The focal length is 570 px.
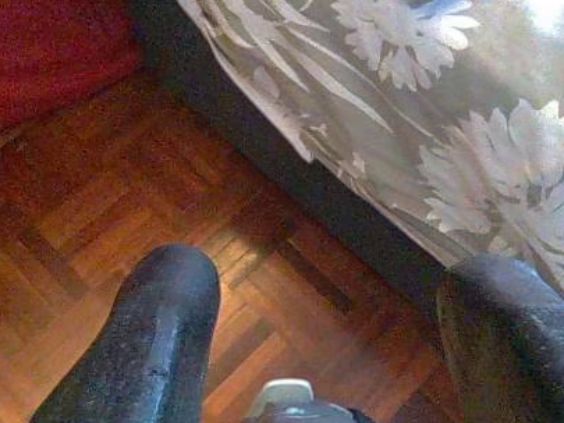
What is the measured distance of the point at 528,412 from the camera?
68mm

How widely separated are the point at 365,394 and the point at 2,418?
43.0 centimetres

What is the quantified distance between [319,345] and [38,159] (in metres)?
0.467

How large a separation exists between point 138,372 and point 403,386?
0.663m

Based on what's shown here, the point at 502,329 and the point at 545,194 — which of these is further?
the point at 545,194

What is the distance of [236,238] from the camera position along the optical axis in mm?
747

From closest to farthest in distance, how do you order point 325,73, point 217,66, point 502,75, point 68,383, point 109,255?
point 68,383 < point 502,75 < point 325,73 < point 217,66 < point 109,255

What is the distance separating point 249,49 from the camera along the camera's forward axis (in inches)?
20.85

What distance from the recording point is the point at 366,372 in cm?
68.1

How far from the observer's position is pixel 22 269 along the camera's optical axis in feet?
2.365

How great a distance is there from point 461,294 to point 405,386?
2.050ft

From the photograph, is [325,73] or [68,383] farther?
[325,73]

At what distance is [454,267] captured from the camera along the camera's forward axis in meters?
0.103

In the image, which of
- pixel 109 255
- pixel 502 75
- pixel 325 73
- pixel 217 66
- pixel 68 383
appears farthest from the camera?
pixel 109 255

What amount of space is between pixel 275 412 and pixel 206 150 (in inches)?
21.40

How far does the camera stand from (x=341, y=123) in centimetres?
50.4

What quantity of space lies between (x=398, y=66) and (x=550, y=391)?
378 millimetres

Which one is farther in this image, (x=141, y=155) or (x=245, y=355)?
(x=141, y=155)

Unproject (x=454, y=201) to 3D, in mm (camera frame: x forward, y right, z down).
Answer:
(468, 144, -8)

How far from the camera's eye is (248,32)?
1.691ft

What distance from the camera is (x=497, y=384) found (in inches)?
3.09

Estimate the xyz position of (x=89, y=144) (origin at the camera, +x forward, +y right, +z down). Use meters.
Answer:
(0.808, -0.272, -0.094)

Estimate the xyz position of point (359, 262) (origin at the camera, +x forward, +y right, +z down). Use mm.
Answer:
(738, 103, 68)
